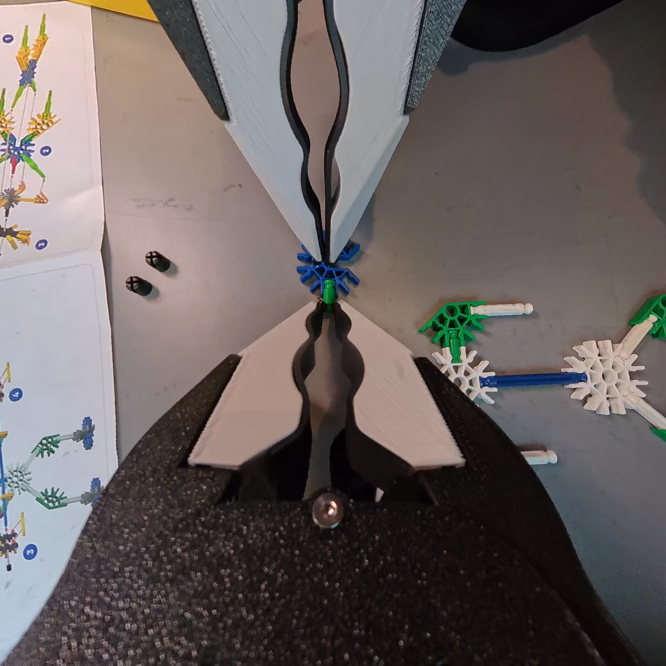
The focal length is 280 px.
Point 37,446 — depth (cm)?
Answer: approx. 14.4 centimeters
In three-dimensional space, how far apart are point 635,523 and point 446,481 (cm)?
Answer: approx. 15.7 centimeters
what is distance of point 553,76 to the camera
Answer in cm.
Answer: approx. 17.9 centimeters
is point 446,481 behind point 53,504 depth-wise
Answer: no
Tell me the distance between point 553,76 and point 37,446. Answer in cm.
Answer: approx. 37.0 centimeters
Point 635,523 is how far from the camera (cm)?
Answer: approx. 13.7 centimeters
